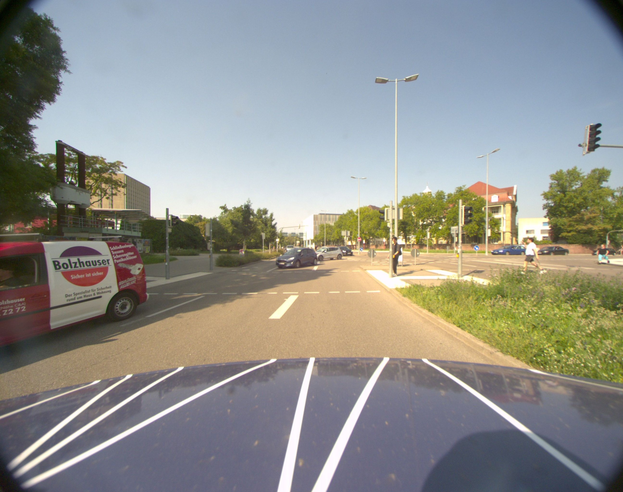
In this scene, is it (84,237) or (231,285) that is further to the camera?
(84,237)

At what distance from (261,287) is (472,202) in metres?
69.6

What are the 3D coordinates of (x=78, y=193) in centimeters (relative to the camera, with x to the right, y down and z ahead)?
(-2291, -532, 2138)

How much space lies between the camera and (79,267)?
415 centimetres

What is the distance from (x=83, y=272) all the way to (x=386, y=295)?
7.53m

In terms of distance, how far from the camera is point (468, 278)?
10179 millimetres

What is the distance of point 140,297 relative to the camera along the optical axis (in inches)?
208

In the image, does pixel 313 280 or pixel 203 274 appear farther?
pixel 203 274

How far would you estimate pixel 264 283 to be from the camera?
10142 millimetres

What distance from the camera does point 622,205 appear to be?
165ft

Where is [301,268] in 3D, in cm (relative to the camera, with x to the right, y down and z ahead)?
(-87, 149, 1626)

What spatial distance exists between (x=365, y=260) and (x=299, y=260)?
953 centimetres

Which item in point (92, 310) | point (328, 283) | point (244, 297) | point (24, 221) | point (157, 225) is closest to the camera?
point (92, 310)

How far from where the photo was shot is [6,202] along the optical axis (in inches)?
381

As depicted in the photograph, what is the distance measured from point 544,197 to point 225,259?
3284 inches

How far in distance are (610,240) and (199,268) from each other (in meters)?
92.2

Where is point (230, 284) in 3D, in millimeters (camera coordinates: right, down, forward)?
(-3813, 1650, 10101)

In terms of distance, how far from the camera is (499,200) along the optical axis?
6756 centimetres

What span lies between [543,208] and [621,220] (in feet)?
54.6

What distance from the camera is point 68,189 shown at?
2034 cm

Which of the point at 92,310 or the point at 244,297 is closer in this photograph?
the point at 92,310

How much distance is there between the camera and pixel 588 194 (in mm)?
53072

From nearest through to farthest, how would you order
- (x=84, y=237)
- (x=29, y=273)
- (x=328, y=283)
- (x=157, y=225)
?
(x=29, y=273) → (x=328, y=283) → (x=84, y=237) → (x=157, y=225)
